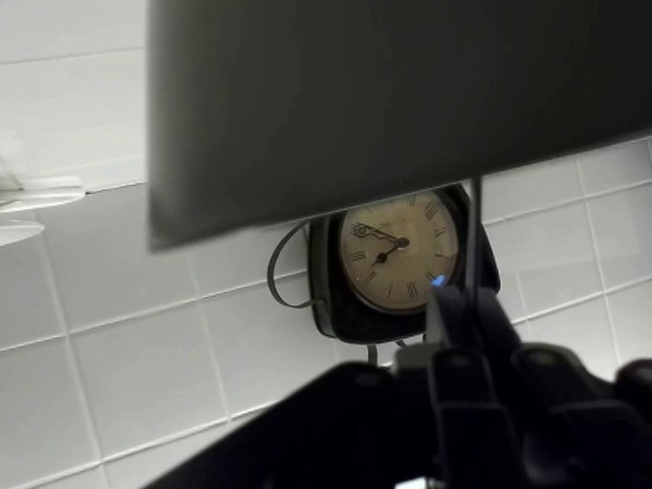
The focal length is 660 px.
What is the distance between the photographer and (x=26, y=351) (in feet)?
1.771

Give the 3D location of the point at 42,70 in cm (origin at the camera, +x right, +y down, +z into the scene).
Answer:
(-9.3, -5.8, 22.0)

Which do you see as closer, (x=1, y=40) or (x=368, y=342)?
(x=1, y=40)

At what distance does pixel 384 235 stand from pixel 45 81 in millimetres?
397

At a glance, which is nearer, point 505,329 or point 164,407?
point 505,329

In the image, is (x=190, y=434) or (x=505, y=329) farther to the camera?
(x=190, y=434)

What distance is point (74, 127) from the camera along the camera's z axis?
314 mm

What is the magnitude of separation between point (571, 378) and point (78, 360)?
50.4 centimetres

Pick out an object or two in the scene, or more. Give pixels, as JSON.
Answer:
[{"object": "slim spoon", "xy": [474, 235]}]

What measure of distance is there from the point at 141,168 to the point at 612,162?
52.3 centimetres

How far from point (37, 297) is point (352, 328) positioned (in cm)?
26.4

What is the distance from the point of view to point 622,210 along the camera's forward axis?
0.738 meters

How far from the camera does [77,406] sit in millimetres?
550

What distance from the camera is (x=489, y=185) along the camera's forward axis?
0.684m

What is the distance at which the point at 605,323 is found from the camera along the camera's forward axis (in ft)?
2.379

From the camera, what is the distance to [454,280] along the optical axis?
617 mm

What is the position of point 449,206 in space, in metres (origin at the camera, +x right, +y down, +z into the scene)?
(0.118, -0.036, 0.622)

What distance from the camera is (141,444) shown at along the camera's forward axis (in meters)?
0.564
